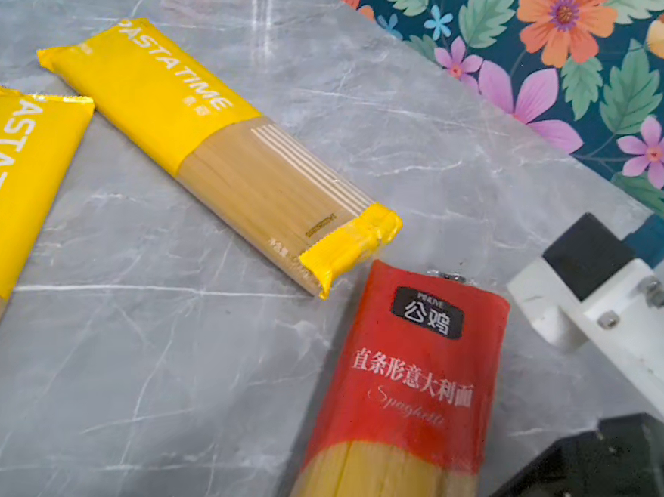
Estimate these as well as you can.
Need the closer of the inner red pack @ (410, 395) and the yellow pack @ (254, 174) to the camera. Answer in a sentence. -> Of the two, the inner red pack @ (410, 395) and the yellow pack @ (254, 174), the one nearest the camera is the inner red pack.
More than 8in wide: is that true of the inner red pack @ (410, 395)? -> No.
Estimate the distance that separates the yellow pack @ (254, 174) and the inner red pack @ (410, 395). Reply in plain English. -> Straight-line distance, the yellow pack @ (254, 174) to the inner red pack @ (410, 395): 16.1cm.
